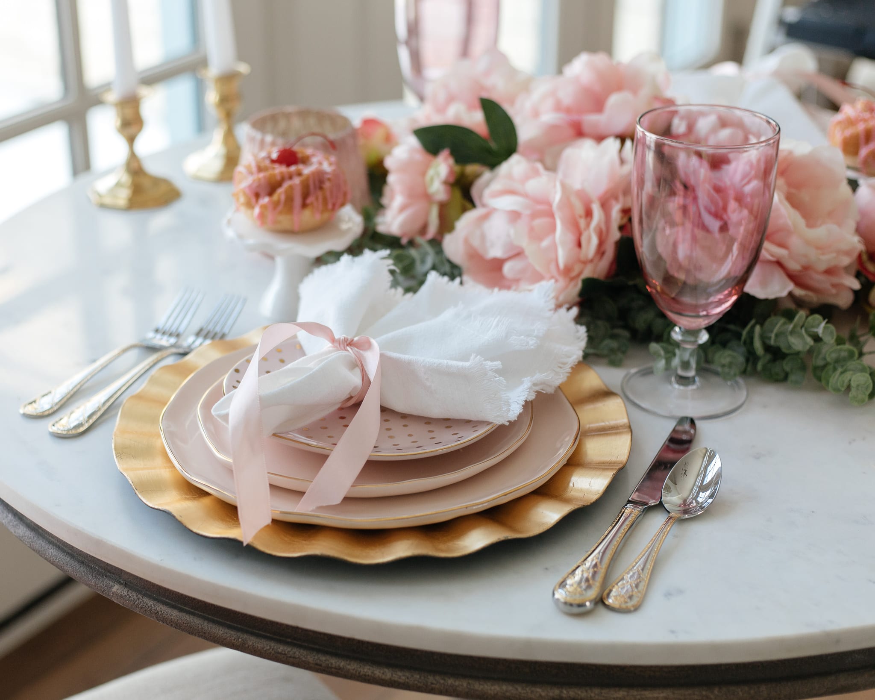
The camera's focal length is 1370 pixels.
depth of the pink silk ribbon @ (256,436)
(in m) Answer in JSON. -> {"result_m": 0.793}
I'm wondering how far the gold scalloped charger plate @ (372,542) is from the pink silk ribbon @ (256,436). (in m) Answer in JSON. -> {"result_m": 0.091}
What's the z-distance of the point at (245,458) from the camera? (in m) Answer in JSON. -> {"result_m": 0.788}
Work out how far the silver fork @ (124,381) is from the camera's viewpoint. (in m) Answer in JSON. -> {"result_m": 0.951}
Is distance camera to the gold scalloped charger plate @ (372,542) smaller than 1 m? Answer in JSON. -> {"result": true}
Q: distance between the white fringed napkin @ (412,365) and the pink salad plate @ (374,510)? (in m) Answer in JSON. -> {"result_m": 0.099}
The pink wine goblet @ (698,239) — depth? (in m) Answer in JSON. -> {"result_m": 0.882}
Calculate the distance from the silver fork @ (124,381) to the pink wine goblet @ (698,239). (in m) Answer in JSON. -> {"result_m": 0.403}
